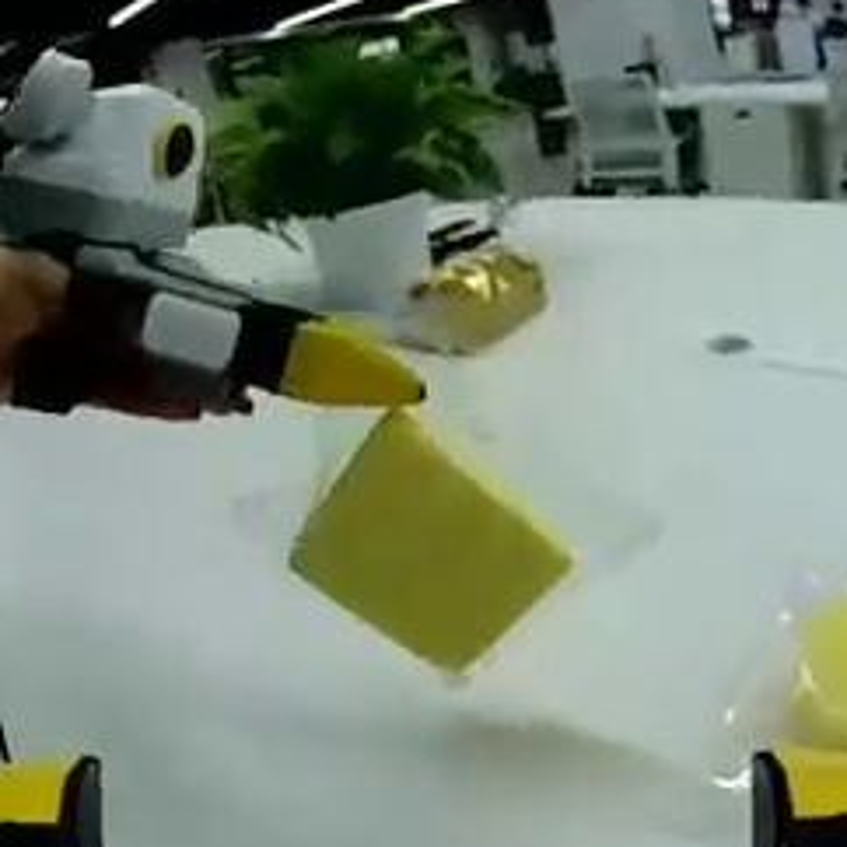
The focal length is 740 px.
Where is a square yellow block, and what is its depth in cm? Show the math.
Pixel: (428, 540)
Opposite edges: (339, 473), (512, 626)
Span in the image = √((512 − 339)² + (626 − 473)²) = 231 px
True span ≈ 8.4 cm
Distance from the camera = focal length × true span ÷ span in the image = 740 × 8.4 ÷ 231 = 26.9 cm
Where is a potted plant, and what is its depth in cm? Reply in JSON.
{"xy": [369, 138], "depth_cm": 77.4}
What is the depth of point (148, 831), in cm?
28.5
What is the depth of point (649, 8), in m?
4.524
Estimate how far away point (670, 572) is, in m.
0.372
